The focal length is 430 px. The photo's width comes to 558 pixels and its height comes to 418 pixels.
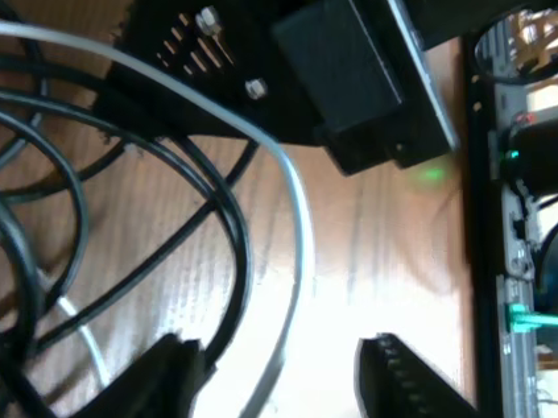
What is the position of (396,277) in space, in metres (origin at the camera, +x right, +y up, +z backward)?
(0.079, -0.046, -0.287)

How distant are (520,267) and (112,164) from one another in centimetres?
32.1

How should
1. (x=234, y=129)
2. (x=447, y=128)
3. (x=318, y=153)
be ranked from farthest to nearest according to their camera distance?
(x=318, y=153), (x=234, y=129), (x=447, y=128)

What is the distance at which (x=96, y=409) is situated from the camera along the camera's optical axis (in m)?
0.061

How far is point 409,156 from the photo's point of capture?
9.2 cm

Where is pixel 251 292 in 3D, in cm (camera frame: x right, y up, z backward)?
(-1.4, -4.1, -21.3)

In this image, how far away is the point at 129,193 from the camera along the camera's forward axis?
0.183 m

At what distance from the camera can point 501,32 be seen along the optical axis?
0.406 metres

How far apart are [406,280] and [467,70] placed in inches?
8.76

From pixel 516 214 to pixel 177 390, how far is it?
34.7 centimetres

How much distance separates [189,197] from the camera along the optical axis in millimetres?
201

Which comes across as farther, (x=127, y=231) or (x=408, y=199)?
(x=408, y=199)

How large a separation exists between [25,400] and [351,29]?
98 mm

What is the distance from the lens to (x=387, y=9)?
2.78 inches

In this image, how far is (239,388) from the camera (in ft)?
0.656

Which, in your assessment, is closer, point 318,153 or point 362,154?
point 362,154

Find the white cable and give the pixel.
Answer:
[298,232]

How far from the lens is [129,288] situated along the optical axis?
173mm
